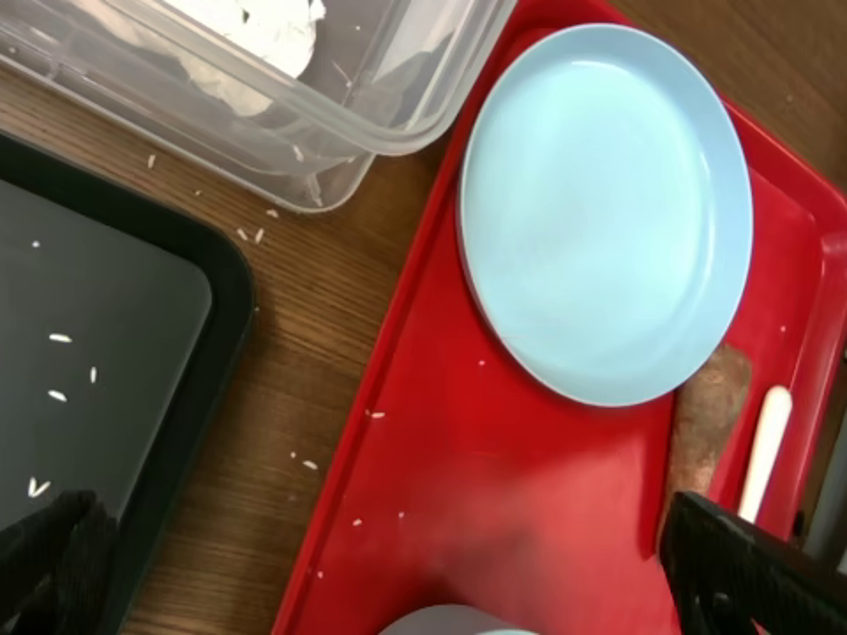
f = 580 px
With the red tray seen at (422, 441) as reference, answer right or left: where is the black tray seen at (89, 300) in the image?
left
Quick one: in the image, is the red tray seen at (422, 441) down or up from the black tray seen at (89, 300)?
down
